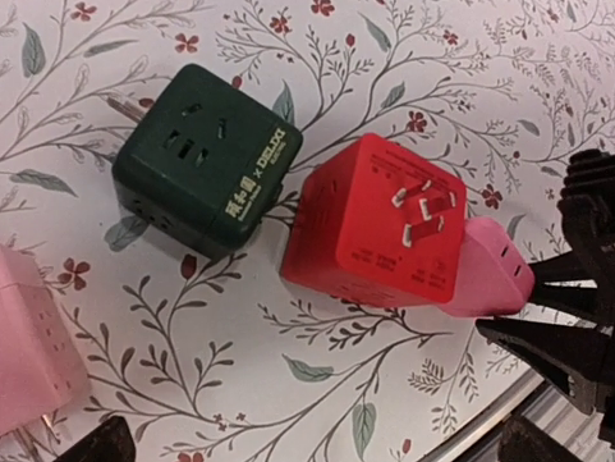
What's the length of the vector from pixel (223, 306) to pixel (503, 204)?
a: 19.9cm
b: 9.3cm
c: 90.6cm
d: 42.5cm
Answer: a
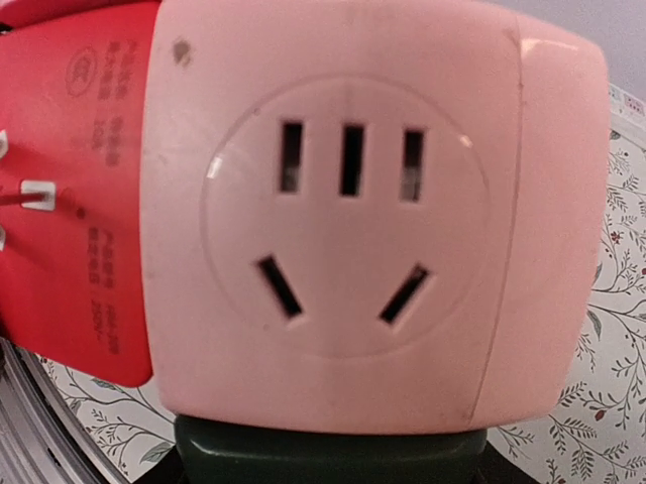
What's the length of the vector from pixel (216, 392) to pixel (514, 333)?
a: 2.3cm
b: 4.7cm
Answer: b
